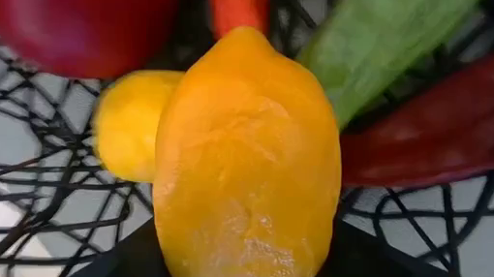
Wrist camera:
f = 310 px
Q1. Turning the picture a quarter turn counterclockwise, is the lemon then above or below the yellow-orange toy fruit at pixel (243, 179)?
A1. Below

Q2. Suppose the camera faces due south. Is the yellow-orange toy fruit at pixel (243, 179) on the west or east side of the lemon?
A2. West

Q3. Suppose a leash fixed at the camera lets a toy go as far as the yellow-orange toy fruit at pixel (243, 179) at most. Could the toy get to the lemon?
A3. No

